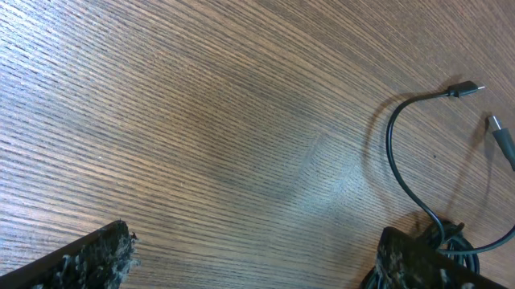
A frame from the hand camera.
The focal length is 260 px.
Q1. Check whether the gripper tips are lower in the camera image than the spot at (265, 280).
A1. no

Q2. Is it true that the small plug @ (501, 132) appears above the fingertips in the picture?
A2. yes

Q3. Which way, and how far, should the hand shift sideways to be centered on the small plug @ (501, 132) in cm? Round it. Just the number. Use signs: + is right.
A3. 21

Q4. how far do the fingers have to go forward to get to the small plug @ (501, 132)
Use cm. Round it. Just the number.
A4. 13

